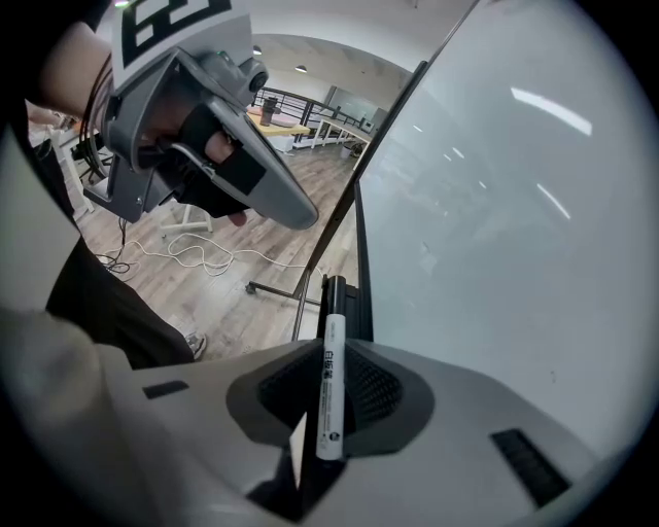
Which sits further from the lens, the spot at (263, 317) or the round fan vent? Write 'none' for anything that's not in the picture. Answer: none
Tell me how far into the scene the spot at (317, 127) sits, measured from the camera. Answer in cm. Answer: 265.2 centimetres
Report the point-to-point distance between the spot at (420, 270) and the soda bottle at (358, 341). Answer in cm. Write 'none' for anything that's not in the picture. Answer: none
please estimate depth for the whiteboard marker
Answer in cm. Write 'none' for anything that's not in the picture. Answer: 9.8 centimetres
